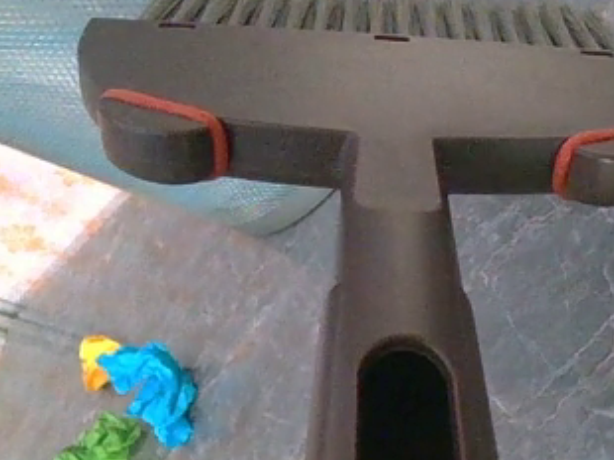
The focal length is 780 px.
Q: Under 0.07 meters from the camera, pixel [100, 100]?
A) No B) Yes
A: A) No
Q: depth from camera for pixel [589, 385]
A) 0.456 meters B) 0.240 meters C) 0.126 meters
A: B) 0.240 meters
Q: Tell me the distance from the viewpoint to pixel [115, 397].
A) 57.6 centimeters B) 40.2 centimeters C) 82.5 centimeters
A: A) 57.6 centimeters
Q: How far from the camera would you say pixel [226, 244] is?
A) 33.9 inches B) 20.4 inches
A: B) 20.4 inches
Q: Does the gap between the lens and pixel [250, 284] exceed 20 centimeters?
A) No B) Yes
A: B) Yes
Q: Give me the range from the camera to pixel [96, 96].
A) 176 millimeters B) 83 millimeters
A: A) 176 millimeters
